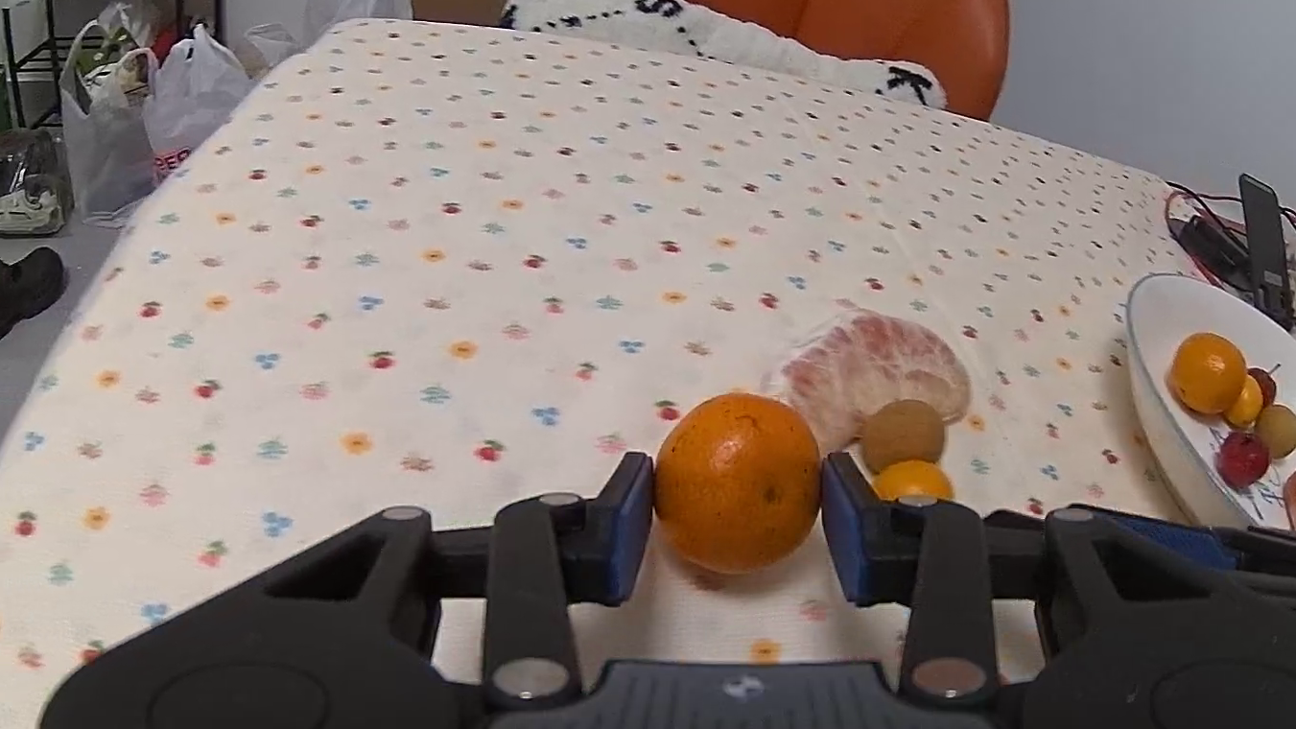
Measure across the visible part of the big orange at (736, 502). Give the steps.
Real span ≈ 4.1 cm
Opposite edges: (735, 576), (740, 392)
Apparent span = sqrt((740 - 735)^2 + (576 - 392)^2) = 184 px
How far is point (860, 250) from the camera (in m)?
0.320
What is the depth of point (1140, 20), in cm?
116.0
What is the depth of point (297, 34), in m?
1.249
